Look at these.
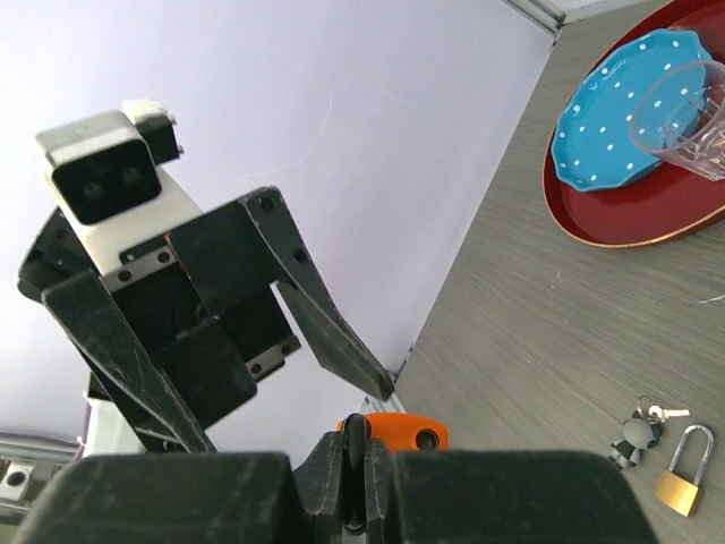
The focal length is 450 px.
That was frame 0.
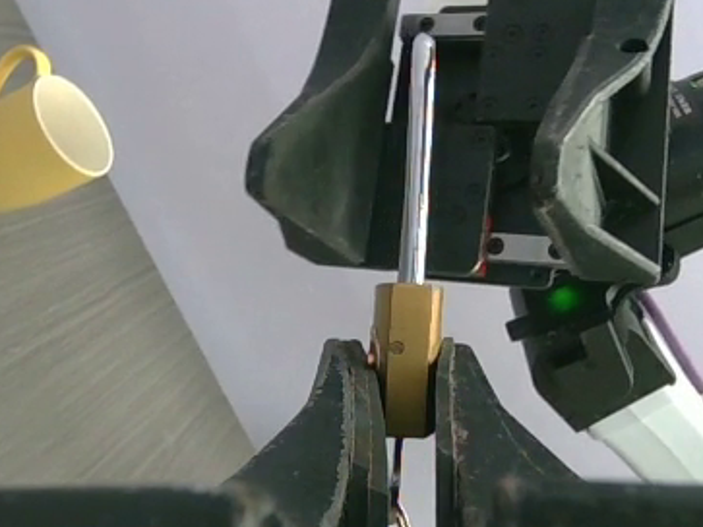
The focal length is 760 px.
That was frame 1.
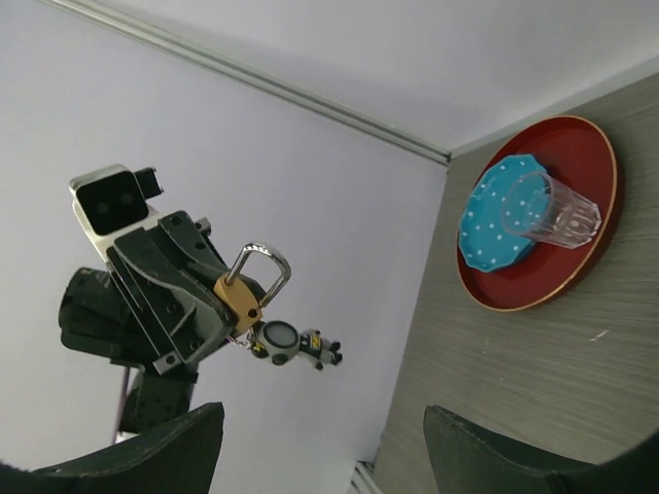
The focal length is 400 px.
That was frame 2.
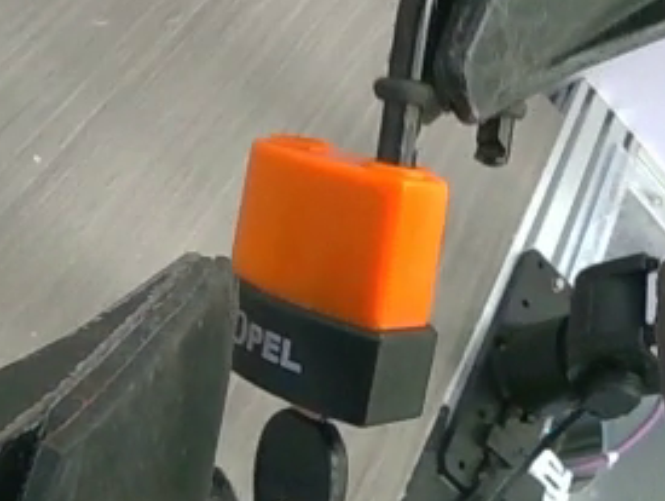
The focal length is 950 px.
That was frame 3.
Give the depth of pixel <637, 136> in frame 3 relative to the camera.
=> Looks like 88.1 centimetres.
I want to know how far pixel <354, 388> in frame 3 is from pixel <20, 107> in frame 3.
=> roughly 41.0 centimetres
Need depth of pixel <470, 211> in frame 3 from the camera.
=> The depth is 70.9 centimetres.
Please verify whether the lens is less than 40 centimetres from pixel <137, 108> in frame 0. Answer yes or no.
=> yes
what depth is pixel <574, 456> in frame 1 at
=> Looks like 83.0 centimetres.
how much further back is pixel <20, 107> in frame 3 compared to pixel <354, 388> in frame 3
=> Around 36.2 centimetres, I think.
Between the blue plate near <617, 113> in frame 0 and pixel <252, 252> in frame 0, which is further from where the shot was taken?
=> It's the blue plate near <617, 113> in frame 0.
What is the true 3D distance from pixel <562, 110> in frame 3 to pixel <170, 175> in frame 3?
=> Around 41.0 centimetres.
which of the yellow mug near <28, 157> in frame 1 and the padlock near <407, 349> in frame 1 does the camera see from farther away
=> The farther one is the yellow mug.
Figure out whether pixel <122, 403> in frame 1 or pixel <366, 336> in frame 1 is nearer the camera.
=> Pretty sure it's pixel <122, 403> in frame 1.
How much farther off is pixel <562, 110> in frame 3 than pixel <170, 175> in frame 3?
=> Pixel <562, 110> in frame 3 is 26.9 centimetres farther back.
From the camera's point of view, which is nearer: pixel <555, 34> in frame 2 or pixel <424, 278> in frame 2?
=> pixel <555, 34> in frame 2
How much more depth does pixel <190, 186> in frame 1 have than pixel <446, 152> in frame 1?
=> Pixel <190, 186> in frame 1 is farther by 59.7 centimetres.
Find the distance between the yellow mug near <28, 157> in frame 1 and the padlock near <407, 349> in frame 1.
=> I get 50.2 centimetres.
